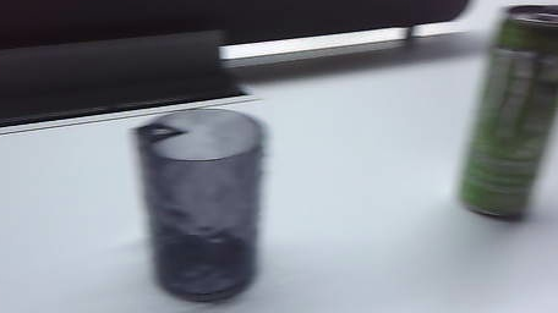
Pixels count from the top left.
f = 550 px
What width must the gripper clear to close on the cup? Approx. 0.067 m
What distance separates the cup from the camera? Approx. 0.307 m
